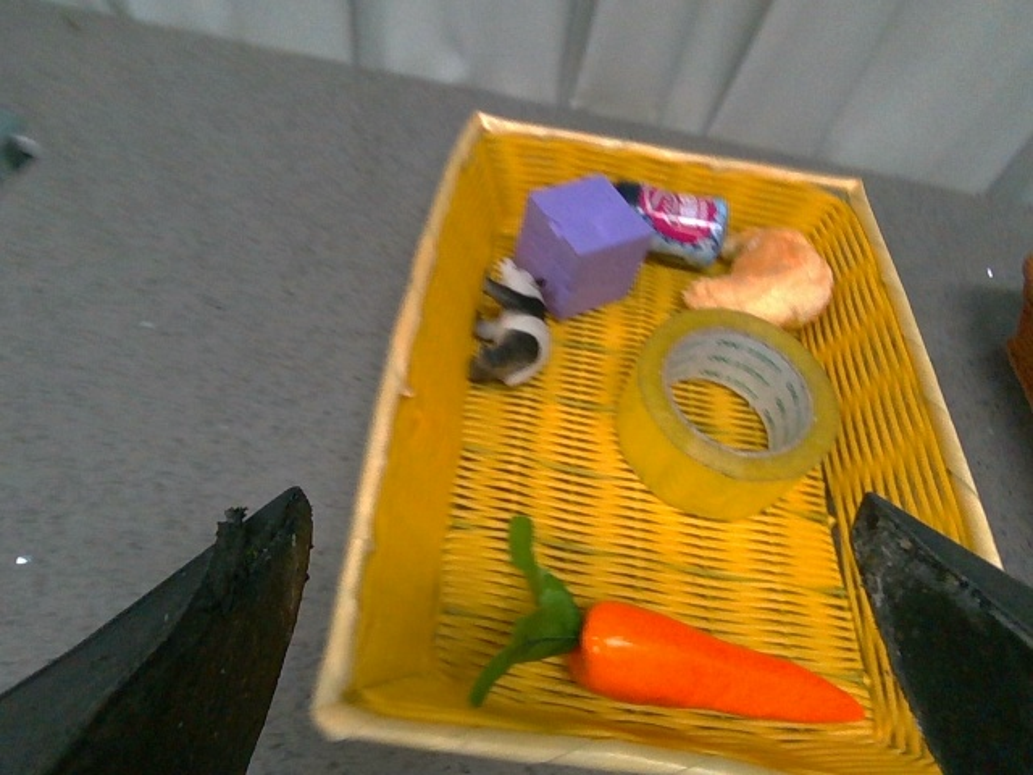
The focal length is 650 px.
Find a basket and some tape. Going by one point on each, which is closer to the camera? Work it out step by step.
Basket: pixel (464, 456), depth ≈ 35.1 cm
Tape: pixel (707, 477), depth ≈ 31.6 cm
Comparison: 31.6 < 35.1
Closer: tape
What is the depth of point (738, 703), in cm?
27.8
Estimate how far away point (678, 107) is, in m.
0.568
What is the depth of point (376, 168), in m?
0.495
